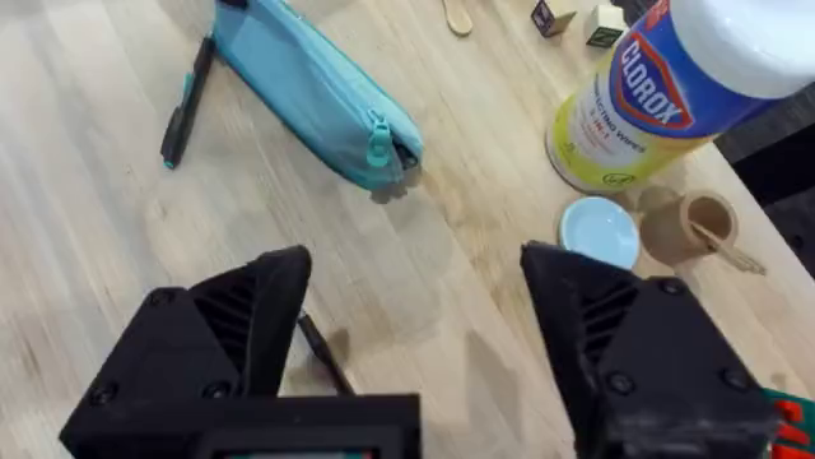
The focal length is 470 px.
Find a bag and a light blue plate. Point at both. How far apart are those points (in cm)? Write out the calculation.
Bag: at (326, 100), depth: about 35.6 cm
Light blue plate: at (599, 227), depth: about 44.4 cm
Gap across the image: about 26.2 cm
Depth gap = 44.4 - 35.6 = 8.8 cm
Straight-line distance = sqrt(gap across the image^2 + depth gap^2) = sqrt(26.2^2 + 8.8^2) = 27.6 cm
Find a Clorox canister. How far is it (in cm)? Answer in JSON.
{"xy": [708, 59], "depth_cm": 28.2}
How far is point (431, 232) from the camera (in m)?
0.427
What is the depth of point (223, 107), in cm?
42.6
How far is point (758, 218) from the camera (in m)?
0.494
